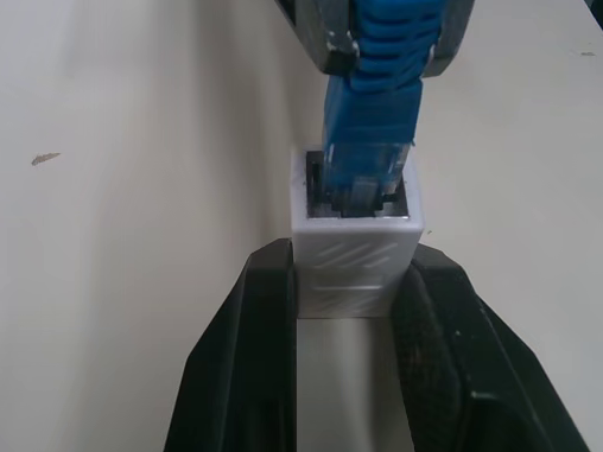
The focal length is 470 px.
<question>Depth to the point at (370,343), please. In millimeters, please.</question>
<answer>95 millimeters.</answer>
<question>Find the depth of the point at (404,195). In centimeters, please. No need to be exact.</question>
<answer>8 centimeters.</answer>
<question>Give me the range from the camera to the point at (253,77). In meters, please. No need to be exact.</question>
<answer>0.14 meters.</answer>
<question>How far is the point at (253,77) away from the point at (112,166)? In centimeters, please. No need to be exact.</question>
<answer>5 centimeters.</answer>
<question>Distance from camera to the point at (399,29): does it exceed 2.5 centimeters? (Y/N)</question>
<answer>Y.</answer>
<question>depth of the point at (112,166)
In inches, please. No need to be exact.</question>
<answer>5 inches.</answer>
